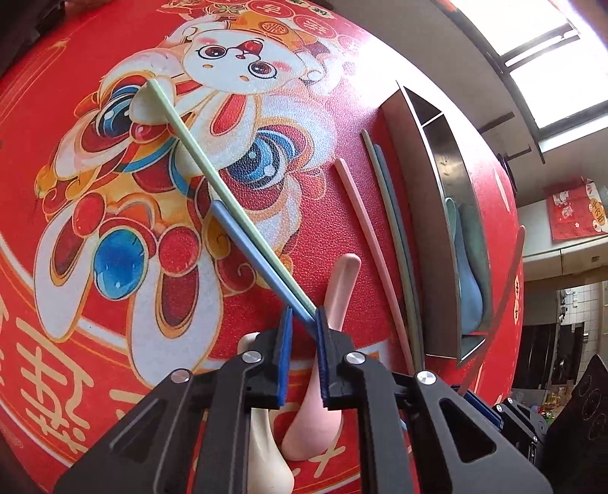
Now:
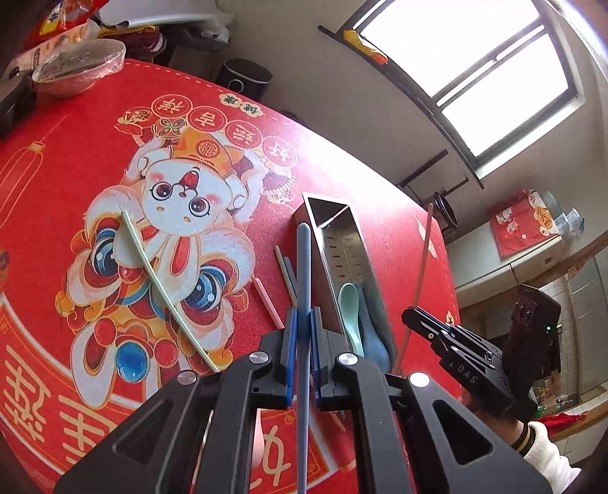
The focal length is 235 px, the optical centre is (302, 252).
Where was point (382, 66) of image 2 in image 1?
[451, 13]
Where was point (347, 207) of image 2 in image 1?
[441, 114]
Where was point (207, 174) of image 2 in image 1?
[273, 45]
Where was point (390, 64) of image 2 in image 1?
[459, 14]
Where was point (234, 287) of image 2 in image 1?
[306, 163]
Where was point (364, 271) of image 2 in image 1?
[459, 194]
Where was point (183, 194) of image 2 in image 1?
[241, 56]
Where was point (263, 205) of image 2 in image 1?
[345, 86]
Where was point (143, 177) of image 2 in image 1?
[188, 41]
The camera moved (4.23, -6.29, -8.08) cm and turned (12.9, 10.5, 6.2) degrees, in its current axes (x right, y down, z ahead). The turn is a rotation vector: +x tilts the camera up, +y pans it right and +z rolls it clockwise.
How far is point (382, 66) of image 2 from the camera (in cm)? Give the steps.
Match in image 1: (451, 13)
Lens distortion: too large to triangulate
Depth by eye ≈ 80.8 cm
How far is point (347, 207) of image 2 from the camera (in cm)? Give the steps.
Match in image 1: (441, 114)
Lens distortion: too large to triangulate
Depth by eye ≈ 36.5 cm
